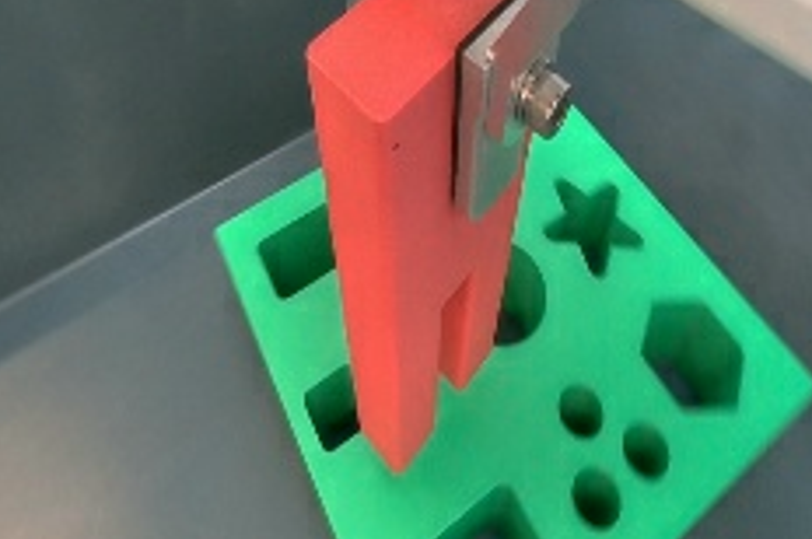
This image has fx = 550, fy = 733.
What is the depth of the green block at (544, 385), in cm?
27.6
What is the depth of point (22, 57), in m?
0.297
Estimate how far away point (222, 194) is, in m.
0.388
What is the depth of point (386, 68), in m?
0.111
